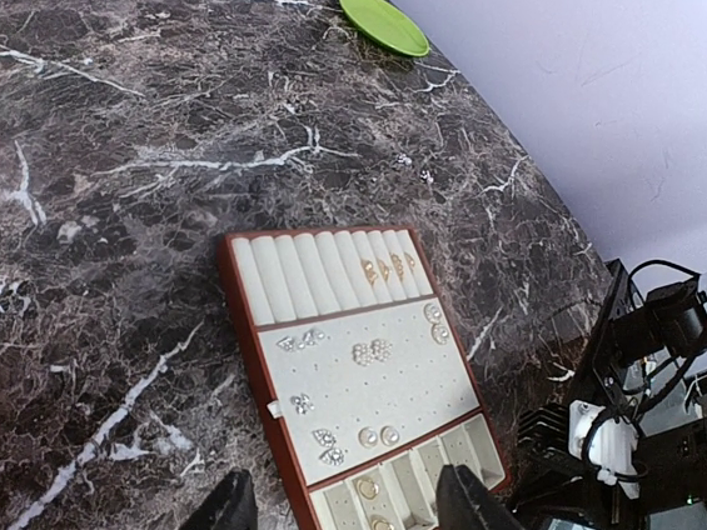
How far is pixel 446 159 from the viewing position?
0.467 meters

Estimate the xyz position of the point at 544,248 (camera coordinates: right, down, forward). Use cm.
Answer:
(23.8, -2.1, 49.9)

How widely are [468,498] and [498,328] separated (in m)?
0.323

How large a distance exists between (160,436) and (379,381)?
13.2 centimetres

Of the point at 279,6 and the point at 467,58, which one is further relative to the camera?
the point at 467,58

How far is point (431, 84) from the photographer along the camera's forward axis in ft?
1.793

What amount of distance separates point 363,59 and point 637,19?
0.438 m

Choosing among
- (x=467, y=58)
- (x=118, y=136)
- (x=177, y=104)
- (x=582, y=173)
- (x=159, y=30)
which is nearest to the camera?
(x=118, y=136)

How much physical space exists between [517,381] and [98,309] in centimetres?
33.6

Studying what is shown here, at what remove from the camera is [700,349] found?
366mm

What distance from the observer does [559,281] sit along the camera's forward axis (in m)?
0.482

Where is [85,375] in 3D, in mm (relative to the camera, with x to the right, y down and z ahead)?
(-138, 58, 187)

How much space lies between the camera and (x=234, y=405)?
0.225m

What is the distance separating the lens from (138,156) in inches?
10.32

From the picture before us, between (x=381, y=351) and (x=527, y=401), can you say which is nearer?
(x=381, y=351)

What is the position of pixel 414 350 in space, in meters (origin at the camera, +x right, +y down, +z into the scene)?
(0.041, 0.057, 0.282)

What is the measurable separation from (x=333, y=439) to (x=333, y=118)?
0.291 meters

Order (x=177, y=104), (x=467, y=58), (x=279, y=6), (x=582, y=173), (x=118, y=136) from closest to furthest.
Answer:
(x=118, y=136)
(x=177, y=104)
(x=279, y=6)
(x=582, y=173)
(x=467, y=58)

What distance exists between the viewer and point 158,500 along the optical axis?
178 mm

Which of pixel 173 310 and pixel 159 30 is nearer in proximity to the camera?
pixel 173 310

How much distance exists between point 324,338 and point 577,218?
60.0 cm

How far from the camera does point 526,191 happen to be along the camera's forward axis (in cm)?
54.5

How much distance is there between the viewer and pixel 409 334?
0.940 ft
